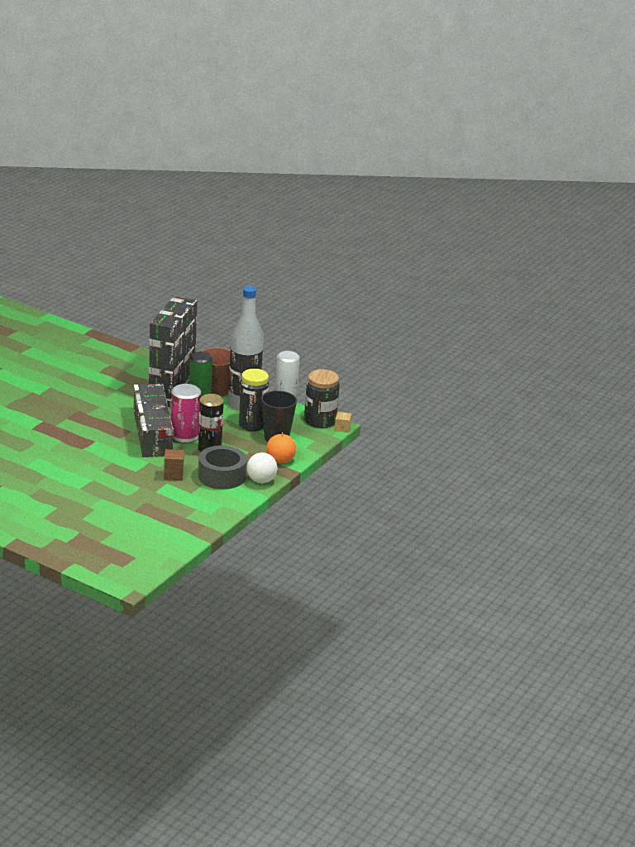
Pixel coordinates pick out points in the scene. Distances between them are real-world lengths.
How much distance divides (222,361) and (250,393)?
0.238 m

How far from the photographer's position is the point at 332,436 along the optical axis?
3.719 m

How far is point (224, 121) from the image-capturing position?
22.378 feet

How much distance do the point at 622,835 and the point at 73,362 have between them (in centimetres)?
170.6

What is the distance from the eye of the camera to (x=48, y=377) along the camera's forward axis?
386.9 cm

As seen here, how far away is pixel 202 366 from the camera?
3717mm

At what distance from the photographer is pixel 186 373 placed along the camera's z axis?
384.1cm

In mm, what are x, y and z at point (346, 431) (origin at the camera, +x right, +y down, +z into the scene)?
(66, 18, 3736)

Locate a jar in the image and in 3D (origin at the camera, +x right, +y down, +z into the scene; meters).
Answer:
[252,399], at (-0.148, -0.056, 3.664)

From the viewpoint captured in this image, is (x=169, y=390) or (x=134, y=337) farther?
(x=134, y=337)

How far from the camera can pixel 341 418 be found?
12.226 feet

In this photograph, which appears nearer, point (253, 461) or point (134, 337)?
point (253, 461)

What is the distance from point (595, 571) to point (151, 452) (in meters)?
1.505

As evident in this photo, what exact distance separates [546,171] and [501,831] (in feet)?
13.457

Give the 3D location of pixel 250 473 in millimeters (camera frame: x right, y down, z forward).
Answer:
(-147, 109, 3494)

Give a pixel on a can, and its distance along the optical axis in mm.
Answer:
(287, 372), 3758 mm

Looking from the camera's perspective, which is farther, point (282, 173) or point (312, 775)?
point (282, 173)

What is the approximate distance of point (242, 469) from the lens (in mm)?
3492

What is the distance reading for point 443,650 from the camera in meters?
4.128
